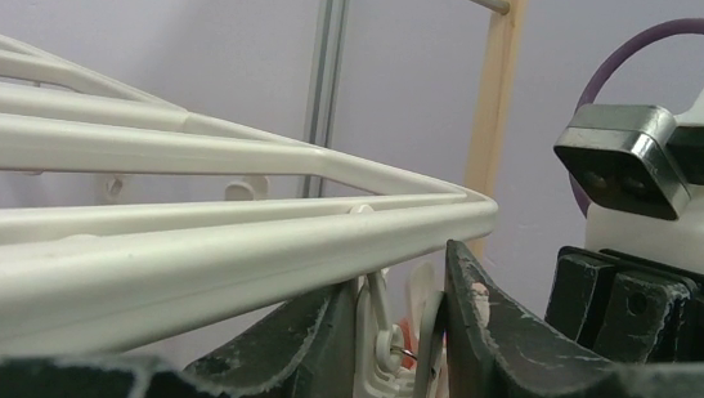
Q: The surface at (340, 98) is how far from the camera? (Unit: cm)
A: 77.4
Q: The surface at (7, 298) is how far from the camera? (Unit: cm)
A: 6.6
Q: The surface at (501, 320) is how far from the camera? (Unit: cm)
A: 9.0
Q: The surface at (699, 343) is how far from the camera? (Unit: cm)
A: 18.4
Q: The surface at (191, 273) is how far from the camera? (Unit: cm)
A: 8.5
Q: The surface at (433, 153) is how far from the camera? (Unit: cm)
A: 71.9
